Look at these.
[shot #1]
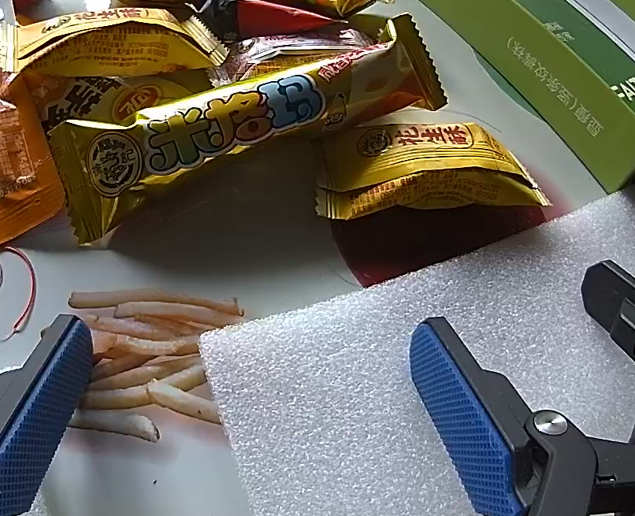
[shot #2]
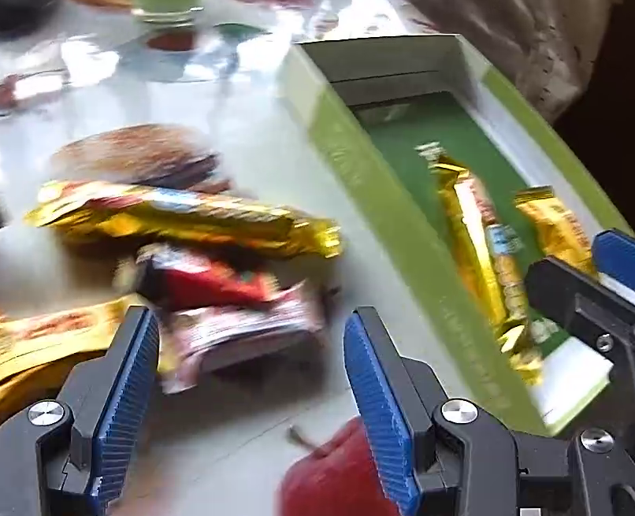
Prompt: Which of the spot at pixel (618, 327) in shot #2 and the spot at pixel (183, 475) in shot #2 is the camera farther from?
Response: The spot at pixel (183, 475) in shot #2.

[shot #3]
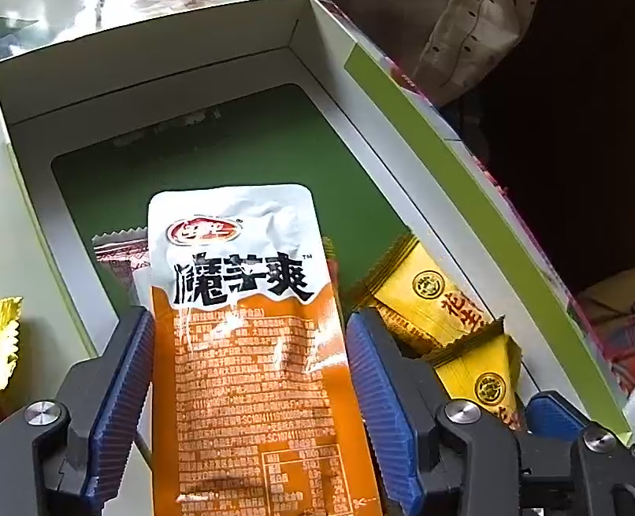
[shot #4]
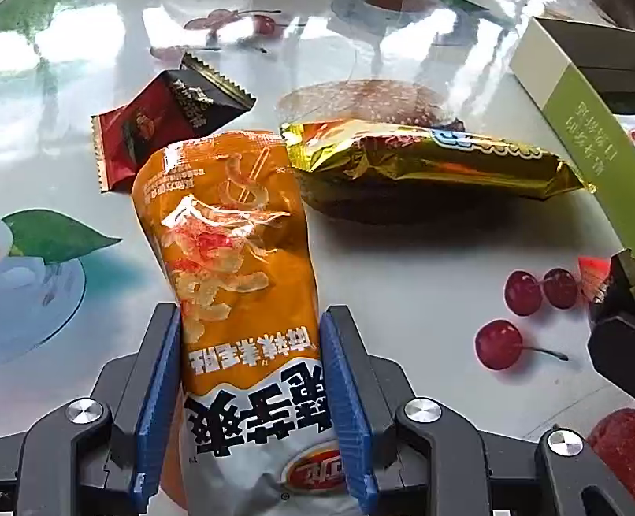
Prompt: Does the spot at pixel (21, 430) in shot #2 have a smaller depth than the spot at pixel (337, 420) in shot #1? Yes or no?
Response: Yes.

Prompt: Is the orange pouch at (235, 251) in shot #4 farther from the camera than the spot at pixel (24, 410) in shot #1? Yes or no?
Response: Yes.

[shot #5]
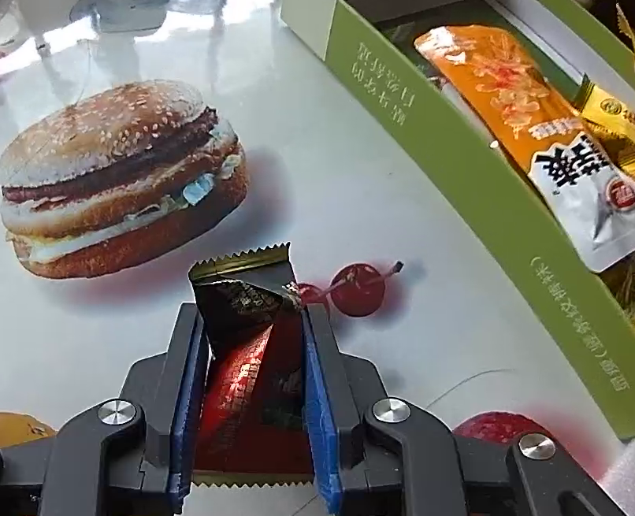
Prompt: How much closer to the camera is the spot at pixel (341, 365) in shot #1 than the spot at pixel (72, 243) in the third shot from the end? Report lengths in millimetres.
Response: 28 millimetres.

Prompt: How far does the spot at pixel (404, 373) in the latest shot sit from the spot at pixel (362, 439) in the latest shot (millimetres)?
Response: 73 millimetres.

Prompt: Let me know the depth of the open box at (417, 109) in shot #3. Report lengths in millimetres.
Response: 187 millimetres.

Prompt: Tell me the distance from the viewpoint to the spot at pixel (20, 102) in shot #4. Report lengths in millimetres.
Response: 179 millimetres.

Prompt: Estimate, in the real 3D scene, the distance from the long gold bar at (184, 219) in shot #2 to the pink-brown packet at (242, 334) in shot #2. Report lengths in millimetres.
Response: 54 millimetres.

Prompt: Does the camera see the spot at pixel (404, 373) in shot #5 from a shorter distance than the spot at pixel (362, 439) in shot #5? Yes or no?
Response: No.

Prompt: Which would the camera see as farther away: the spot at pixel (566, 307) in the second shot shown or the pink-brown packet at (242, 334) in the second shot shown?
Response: The pink-brown packet at (242, 334) in the second shot shown.

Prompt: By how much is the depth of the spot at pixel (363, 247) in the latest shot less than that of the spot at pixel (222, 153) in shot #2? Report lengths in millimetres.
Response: 82 millimetres.

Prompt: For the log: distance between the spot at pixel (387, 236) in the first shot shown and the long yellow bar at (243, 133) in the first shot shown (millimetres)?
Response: 54 millimetres.

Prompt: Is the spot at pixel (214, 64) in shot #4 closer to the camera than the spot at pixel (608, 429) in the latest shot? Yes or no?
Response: No.

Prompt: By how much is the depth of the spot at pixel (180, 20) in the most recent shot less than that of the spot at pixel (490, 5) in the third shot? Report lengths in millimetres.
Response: 281 millimetres.

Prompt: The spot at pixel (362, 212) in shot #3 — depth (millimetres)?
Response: 199 millimetres.

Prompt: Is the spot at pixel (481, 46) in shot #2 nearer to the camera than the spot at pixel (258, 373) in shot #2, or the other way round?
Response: The spot at pixel (258, 373) in shot #2.

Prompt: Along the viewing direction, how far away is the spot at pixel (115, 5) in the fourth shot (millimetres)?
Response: 225 millimetres.

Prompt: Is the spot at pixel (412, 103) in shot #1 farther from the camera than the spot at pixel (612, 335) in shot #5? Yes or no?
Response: Yes.

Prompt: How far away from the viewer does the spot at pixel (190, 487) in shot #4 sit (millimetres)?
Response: 105 millimetres.

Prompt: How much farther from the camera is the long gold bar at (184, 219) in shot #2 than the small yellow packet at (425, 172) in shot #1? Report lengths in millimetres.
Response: 54 millimetres.

